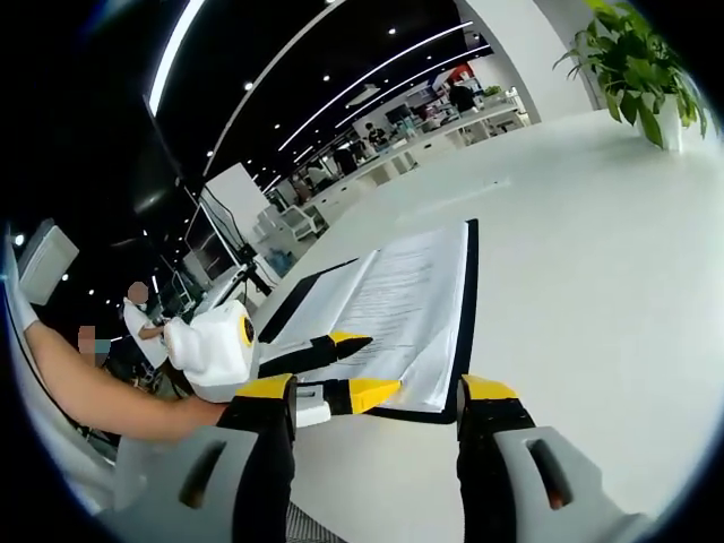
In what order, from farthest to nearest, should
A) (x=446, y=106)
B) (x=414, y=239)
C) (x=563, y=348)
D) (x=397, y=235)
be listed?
(x=446, y=106), (x=397, y=235), (x=414, y=239), (x=563, y=348)

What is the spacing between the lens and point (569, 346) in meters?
0.13

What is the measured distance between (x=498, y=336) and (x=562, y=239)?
152 millimetres

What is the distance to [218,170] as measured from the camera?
12.788 feet

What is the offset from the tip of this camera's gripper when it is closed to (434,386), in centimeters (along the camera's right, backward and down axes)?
(4.8, -5.1, 2.8)

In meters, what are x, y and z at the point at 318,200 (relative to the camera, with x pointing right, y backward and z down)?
(-0.722, -3.074, -1.027)

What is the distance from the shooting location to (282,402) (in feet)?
0.26

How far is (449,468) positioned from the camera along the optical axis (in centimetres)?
12.0

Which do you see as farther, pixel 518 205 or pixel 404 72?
pixel 404 72

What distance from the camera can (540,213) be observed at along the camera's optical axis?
0.901 ft

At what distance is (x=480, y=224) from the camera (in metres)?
0.35

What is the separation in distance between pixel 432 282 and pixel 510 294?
10.3cm

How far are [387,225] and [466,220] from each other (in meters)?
0.25

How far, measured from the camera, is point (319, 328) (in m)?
0.36

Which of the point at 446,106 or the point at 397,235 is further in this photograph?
the point at 446,106

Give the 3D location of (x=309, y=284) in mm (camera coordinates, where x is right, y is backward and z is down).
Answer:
(-155, -579, 20)

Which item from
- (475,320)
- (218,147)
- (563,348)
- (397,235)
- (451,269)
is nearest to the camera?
(563,348)

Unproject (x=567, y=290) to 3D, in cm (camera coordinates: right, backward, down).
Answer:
(18.4, -16.9, 1.3)

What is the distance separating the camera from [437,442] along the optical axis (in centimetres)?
14.4

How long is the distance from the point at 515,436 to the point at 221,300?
71.0cm

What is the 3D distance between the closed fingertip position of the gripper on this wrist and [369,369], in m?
0.11

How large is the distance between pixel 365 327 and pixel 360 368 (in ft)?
0.21

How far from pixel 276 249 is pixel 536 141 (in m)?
4.07

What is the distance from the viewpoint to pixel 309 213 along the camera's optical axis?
11.164 ft

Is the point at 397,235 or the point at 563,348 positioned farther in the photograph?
the point at 397,235

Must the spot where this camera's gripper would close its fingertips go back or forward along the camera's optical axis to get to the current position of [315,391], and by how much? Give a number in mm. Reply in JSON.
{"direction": "forward", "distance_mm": 53}

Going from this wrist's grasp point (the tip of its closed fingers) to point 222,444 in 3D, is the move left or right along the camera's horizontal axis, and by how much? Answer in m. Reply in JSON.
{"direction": "left", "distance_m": 0.049}
